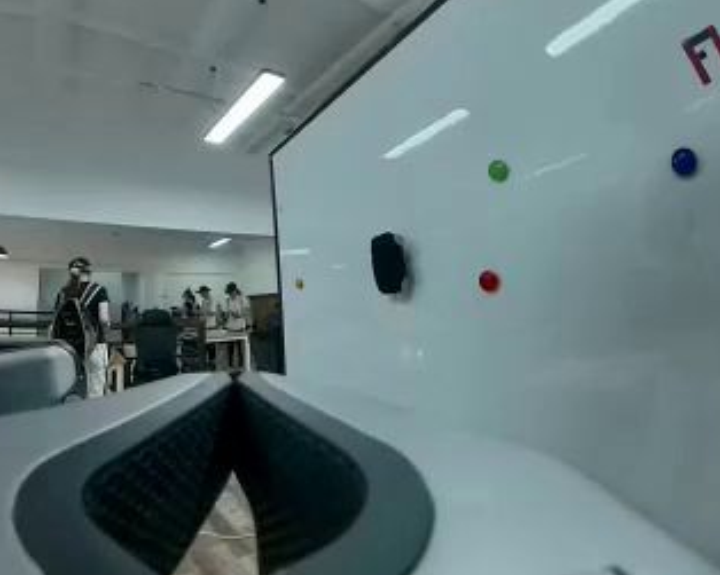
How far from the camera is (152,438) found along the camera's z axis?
0.067 metres

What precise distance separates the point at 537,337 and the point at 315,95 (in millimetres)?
3968

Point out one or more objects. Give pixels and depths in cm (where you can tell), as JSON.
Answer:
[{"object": "eraser", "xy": [390, 264], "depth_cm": 67.2}, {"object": "whiteboard", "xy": [601, 308]}]

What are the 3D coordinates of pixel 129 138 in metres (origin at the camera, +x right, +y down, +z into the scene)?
(-2.846, -1.826, 3.387)

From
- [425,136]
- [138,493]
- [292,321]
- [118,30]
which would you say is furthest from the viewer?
[118,30]

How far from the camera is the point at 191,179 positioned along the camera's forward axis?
13.431ft

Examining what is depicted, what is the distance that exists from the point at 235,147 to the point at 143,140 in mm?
1378

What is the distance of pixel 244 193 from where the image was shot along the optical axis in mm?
4735

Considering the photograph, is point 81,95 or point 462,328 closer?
point 462,328

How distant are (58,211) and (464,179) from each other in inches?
178.35

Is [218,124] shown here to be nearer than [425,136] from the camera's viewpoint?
No

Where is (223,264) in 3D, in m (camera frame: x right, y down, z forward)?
(-2.056, -0.301, 5.040)

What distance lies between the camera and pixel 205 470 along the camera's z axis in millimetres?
95

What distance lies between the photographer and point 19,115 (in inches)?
93.75

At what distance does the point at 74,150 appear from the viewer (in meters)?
2.956

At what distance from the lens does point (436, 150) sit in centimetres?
60.9

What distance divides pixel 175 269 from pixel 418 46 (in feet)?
16.651

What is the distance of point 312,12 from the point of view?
2515 mm
